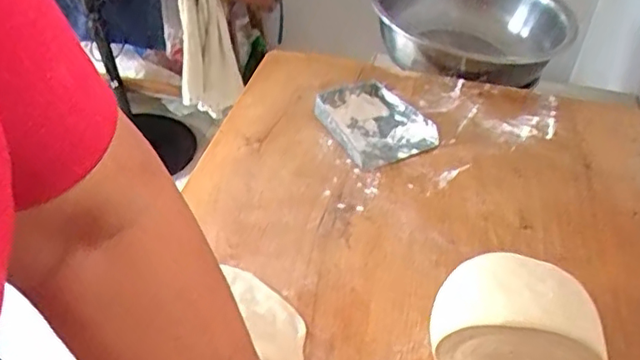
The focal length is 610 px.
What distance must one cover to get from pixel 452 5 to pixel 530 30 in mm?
183

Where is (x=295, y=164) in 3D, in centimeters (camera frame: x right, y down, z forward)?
(-3.3, -2.1, 82.7)

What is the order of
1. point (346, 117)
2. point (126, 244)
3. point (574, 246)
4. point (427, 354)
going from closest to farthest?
point (126, 244), point (427, 354), point (574, 246), point (346, 117)

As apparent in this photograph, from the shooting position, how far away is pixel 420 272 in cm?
67.4

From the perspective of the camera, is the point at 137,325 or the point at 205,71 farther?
the point at 205,71

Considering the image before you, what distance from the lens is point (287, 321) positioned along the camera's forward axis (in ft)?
2.032

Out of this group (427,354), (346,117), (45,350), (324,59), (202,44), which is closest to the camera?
(45,350)

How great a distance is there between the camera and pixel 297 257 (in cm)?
69.1

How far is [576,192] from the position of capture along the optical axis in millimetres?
781

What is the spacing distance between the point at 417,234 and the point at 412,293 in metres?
0.102

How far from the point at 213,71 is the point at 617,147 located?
1314 millimetres

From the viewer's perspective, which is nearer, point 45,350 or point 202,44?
point 45,350

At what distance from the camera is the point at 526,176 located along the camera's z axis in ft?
2.726

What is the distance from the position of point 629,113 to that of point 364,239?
556 mm

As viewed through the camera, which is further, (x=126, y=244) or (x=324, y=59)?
(x=324, y=59)

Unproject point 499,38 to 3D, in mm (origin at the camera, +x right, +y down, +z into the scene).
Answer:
(410, -322, 1379)

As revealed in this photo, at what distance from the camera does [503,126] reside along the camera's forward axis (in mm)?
956

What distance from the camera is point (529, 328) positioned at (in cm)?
51.9

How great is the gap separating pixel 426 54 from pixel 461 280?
24.72 inches

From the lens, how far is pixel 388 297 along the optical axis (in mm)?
638

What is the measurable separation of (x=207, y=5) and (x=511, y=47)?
34.69 inches

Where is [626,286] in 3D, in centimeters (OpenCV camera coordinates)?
(33.8, 11.7, 64.9)

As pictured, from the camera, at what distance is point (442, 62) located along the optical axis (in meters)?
1.123
